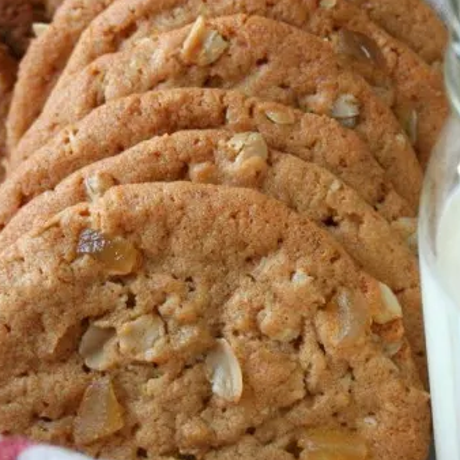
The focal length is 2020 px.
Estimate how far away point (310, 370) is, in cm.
38.5
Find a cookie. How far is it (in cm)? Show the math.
Pixel: (185, 117)
Edges: (6, 178), (357, 138)
Span in pixels = sqrt((357 - 6)^2 + (178 - 138)^2) = 353 px
True span: about 7.0 cm
Depth = focal length * true span / span in pixels = 2020 * 7.0 / 353 = 40.1 cm
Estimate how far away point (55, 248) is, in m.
0.379
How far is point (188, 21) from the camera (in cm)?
42.3
